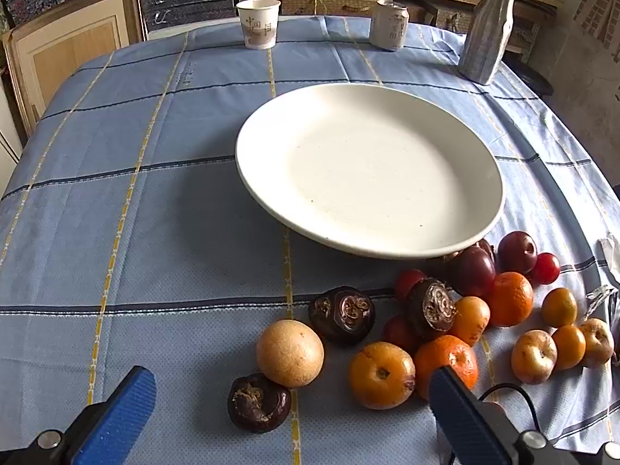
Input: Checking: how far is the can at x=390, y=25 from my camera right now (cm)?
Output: Around 43.2 centimetres.
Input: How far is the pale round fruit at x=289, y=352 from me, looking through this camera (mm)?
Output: Depth: 199 millimetres.
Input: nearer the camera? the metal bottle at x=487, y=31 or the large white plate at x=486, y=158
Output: The nearer one is the large white plate.
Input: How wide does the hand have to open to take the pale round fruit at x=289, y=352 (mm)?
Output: 44 millimetres
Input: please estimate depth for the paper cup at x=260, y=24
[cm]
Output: About 42.6 centimetres from the camera.
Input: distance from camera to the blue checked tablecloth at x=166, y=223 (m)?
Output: Maybe 0.289 metres.
